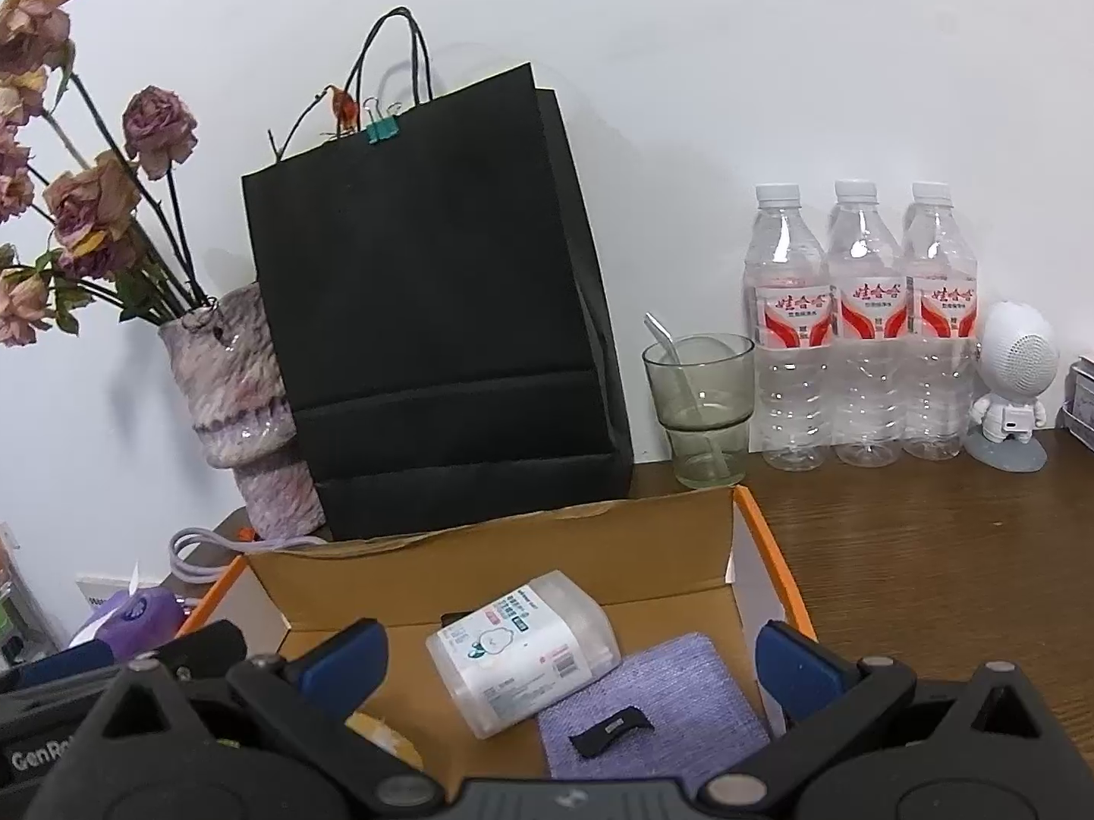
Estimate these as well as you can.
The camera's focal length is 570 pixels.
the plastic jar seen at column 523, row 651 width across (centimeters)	8
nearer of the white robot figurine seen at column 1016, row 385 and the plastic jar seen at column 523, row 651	plastic jar
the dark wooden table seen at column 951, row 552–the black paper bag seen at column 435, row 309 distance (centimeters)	38
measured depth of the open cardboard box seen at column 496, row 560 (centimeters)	32
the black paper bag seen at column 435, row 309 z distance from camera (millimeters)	359
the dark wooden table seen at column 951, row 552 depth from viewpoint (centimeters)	31
